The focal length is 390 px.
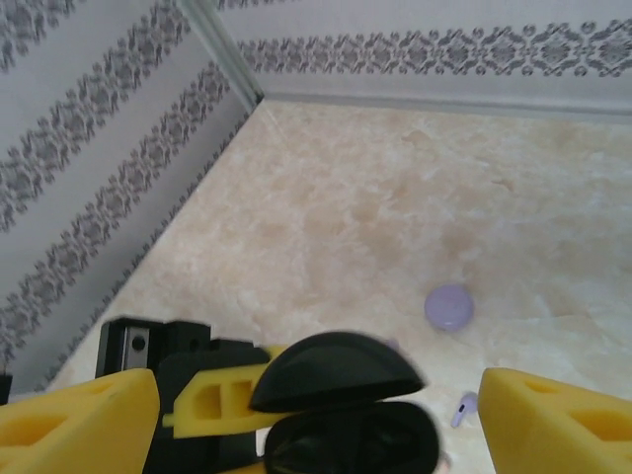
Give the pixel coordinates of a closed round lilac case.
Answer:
[449, 307]

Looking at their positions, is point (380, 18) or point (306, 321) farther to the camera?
point (380, 18)

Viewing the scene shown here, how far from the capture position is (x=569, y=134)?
0.479 metres

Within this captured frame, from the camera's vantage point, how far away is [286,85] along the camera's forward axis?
783 millimetres

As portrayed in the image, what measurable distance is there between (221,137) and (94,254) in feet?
1.129

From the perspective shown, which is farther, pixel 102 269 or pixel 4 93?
pixel 102 269

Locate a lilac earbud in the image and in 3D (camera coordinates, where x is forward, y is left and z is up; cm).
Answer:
(466, 407), at (35.8, -14.0, -15.4)

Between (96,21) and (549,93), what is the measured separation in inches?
26.40

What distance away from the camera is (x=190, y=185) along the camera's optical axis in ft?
2.625

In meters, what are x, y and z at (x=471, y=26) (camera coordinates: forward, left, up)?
(0.494, -0.200, 0.276)

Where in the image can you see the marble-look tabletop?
(396, 198)

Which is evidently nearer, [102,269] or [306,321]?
[306,321]

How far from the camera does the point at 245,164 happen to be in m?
0.711

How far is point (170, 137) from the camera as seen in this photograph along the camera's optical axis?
0.739 meters

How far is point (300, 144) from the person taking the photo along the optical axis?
67.7 cm

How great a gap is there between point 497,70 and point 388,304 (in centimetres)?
35.4

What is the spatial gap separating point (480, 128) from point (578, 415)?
0.538 meters

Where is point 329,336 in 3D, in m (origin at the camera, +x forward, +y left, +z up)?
(0.104, -0.004, -0.025)

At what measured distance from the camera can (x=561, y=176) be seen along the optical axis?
454 millimetres

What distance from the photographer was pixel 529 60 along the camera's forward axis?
0.491m
